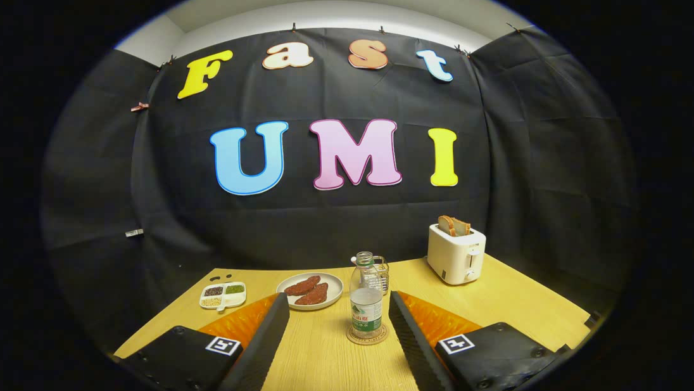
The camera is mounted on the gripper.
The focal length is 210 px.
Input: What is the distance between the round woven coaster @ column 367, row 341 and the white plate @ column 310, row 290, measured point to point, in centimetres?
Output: about 26.2 cm
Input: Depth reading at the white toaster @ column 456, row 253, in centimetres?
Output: about 48.6 cm
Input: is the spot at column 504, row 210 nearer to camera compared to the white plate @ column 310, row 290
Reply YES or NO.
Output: NO
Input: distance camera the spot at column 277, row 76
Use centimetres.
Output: about 69.3 cm
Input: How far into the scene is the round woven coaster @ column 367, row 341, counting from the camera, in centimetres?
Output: about 31.3 cm
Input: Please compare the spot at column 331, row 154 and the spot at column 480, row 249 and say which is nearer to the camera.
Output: the spot at column 480, row 249
